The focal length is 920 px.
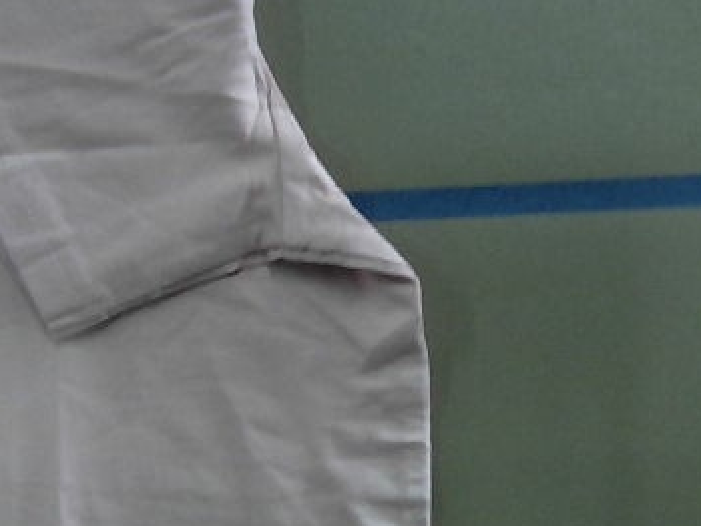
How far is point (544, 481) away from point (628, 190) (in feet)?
0.302

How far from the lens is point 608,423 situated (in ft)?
0.907

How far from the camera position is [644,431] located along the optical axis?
27.5 cm

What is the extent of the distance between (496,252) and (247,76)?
94mm

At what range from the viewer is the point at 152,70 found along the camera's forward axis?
0.960 feet

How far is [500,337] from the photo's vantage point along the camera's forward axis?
282mm

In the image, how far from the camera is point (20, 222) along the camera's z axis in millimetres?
292

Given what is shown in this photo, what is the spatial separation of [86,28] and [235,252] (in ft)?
0.286

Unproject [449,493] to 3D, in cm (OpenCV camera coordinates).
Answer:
(3.0, 7.0, 27.9)

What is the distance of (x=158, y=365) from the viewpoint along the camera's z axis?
0.941 ft

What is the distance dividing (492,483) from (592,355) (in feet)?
0.161

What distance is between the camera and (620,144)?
0.931 ft

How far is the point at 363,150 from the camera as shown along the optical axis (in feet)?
0.955

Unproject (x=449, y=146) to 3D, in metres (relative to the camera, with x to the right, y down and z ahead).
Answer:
(0.031, -0.036, 0.288)

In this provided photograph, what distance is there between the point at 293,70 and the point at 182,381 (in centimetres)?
10.4

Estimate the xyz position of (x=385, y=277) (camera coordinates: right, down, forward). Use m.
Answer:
(0.011, 0.005, 0.281)

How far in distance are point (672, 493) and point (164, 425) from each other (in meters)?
0.156

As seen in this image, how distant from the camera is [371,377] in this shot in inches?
11.08
